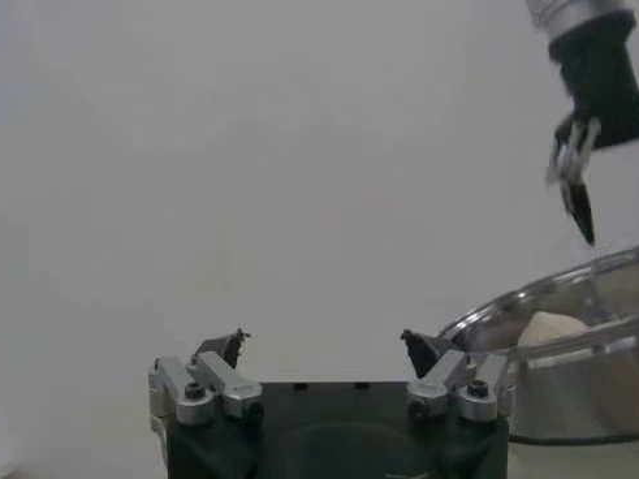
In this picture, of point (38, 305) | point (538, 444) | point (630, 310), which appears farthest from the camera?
point (38, 305)

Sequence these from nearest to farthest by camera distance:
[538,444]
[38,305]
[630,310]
[538,444], [630,310], [38,305]

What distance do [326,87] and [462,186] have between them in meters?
0.285

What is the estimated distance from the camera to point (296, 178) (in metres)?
0.713

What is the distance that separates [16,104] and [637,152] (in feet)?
3.415

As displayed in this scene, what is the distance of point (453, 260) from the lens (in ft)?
2.369

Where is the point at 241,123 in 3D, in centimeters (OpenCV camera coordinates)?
(-13.1, -19.3, 70.8)

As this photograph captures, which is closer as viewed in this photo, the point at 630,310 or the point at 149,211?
the point at 630,310

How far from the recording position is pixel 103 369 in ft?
2.183

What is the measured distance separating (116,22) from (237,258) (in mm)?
438

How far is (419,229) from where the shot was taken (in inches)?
28.48

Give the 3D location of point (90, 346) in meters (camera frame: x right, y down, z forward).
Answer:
(-0.367, 0.172, 0.666)

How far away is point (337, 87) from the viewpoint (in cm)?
72.8

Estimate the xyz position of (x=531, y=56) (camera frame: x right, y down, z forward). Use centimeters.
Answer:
(36.2, -31.2, 74.3)

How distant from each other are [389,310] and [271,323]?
194 millimetres

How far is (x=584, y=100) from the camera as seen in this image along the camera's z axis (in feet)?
1.223

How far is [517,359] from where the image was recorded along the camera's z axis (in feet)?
1.008

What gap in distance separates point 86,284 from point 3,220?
16.9 centimetres

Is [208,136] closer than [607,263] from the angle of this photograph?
No

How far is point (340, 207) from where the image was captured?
2.350 feet

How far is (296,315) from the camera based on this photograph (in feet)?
2.277

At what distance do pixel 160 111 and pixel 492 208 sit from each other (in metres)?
0.578
